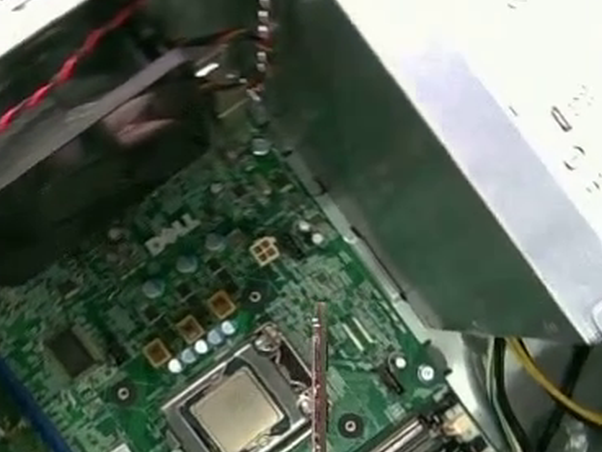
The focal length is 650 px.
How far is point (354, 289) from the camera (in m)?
0.306
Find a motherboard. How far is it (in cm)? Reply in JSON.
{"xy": [95, 425], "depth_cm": 29.7}
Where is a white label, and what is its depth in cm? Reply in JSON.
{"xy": [563, 56], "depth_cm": 16.7}
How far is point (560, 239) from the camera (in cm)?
16.6
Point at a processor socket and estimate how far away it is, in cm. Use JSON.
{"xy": [237, 416], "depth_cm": 29.5}
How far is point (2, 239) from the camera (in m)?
0.204
